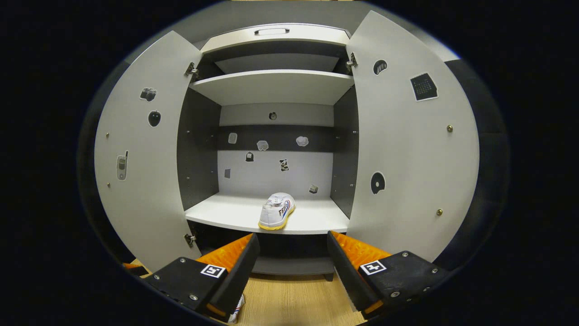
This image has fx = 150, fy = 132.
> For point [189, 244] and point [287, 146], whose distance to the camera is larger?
Point [287, 146].
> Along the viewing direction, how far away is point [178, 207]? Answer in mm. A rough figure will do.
296mm.
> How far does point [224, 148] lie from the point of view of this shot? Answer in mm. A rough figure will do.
577mm.
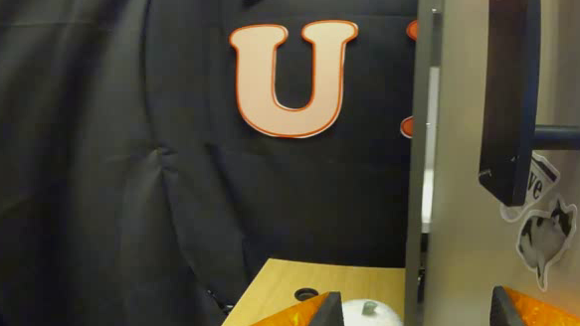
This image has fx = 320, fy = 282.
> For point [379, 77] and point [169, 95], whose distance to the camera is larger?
Point [169, 95].
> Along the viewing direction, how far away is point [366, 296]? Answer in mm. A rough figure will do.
655mm.
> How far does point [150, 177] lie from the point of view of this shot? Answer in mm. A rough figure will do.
791mm.
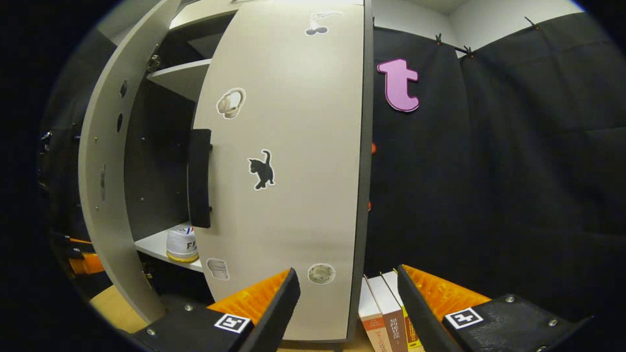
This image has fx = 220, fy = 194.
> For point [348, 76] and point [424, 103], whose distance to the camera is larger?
Point [424, 103].
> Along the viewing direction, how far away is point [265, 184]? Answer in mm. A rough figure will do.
279mm.
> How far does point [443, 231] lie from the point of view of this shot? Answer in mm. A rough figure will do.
710mm.
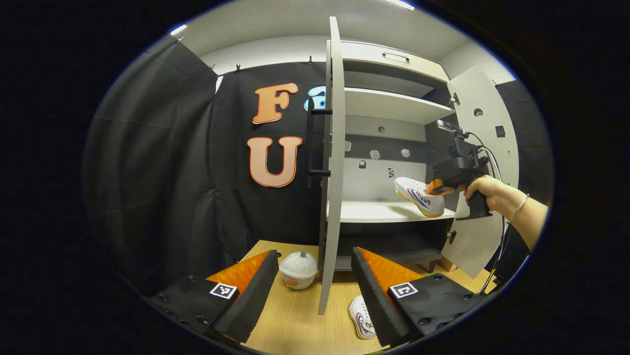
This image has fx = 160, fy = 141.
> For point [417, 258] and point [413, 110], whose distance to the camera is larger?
Point [413, 110].
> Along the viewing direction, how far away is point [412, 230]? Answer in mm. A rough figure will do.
620mm.
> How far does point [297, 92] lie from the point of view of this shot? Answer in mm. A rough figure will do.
804mm.
